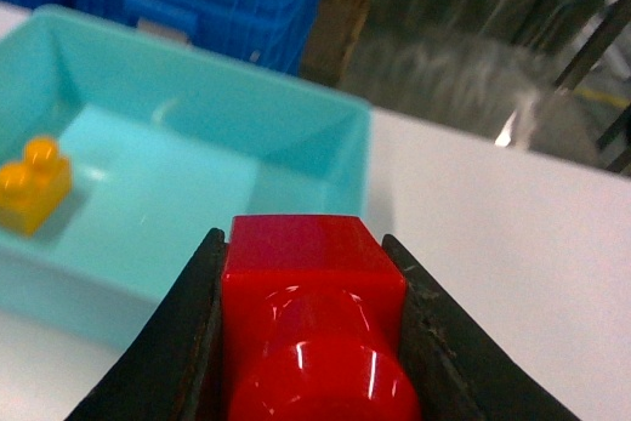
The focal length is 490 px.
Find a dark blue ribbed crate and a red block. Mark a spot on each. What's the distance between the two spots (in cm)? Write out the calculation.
Dark blue ribbed crate: at (272, 41), depth ≈ 63.4 cm
Red block: at (312, 290), depth ≈ 7.9 cm
Difference across the image ≈ 15.5 cm
Depth difference = 63.4 − 7.9 = 55.5 cm
Distance = √(difference across the image² + depth difference²) = √(15.5² + 55.5²) = 57.6 cm
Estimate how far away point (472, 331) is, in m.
0.072
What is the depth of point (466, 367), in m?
0.066
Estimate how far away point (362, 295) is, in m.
0.079
